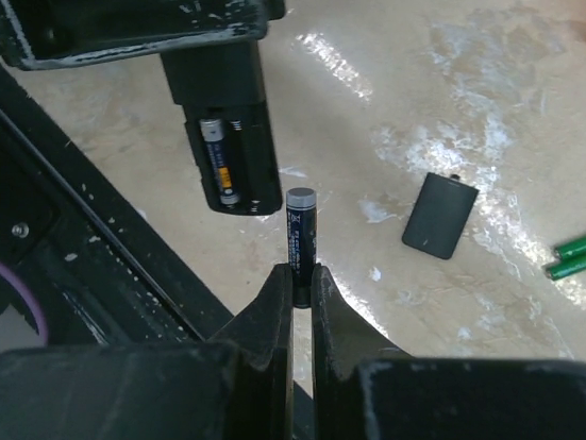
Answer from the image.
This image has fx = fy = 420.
In terms of distance from the camera, by what margin does the black cover seen at [439, 216] exceed the dark battery seen at [299, 229]? Roughly is fine. Answer: 164 millimetres
Is it the case that the remote seen at [230, 101] lies farther from the camera than point [511, 31]? Yes or no? Answer: No
What is the depth value of point [284, 92]? Roughly is fine. Answer: 326 millimetres
From where this photo was taken, how far away is point [297, 53]? Roughly is fine. Answer: 322 millimetres
camera to point [395, 260] distance pls
Roughly is fine. Answer: 311 millimetres
Say which is nearer to the lens: point [150, 318] or point [436, 4]. Answer: Point [436, 4]
